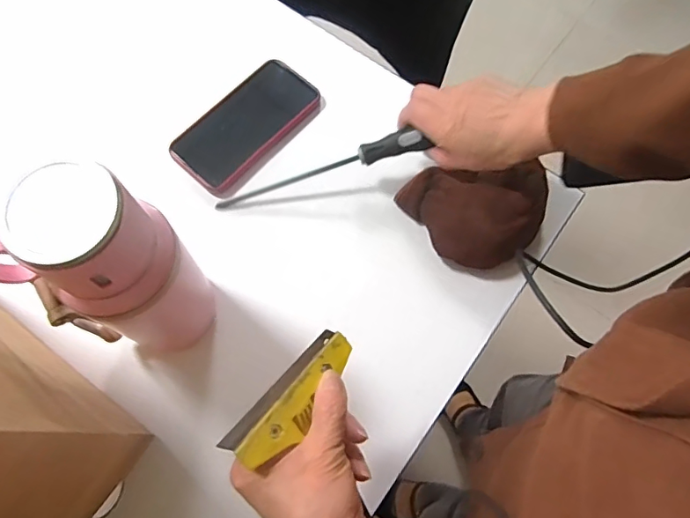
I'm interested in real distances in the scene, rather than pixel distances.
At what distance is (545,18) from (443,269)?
4.920 ft

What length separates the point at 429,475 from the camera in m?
1.107

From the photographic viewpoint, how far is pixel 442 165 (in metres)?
0.459

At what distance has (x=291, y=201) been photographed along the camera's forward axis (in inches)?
19.44

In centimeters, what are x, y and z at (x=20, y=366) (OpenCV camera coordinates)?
(-19.6, 6.5, 28.9)

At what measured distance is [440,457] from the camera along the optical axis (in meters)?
1.119

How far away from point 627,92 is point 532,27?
4.996 ft

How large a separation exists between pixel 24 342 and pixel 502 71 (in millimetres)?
1727

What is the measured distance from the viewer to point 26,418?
24.0cm

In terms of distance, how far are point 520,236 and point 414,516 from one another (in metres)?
0.793

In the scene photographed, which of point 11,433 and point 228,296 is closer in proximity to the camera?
point 11,433

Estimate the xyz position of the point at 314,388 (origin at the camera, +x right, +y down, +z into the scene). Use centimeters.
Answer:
(-1.9, 8.2, 31.0)

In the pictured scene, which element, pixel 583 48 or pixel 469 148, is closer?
pixel 469 148

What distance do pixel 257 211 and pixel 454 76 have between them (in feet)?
4.784

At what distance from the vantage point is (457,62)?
1734mm

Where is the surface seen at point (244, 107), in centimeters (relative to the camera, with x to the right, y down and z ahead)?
(-10.7, -15.9, 51.5)

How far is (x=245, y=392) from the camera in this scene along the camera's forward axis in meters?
0.441

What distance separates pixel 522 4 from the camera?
1618 millimetres

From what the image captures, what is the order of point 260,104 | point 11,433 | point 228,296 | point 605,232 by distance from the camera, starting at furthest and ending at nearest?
point 605,232 > point 260,104 > point 228,296 > point 11,433

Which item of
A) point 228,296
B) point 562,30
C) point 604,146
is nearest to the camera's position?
point 604,146

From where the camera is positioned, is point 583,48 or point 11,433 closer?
point 11,433

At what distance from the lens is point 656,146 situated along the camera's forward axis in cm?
34.0

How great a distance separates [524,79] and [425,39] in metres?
1.187
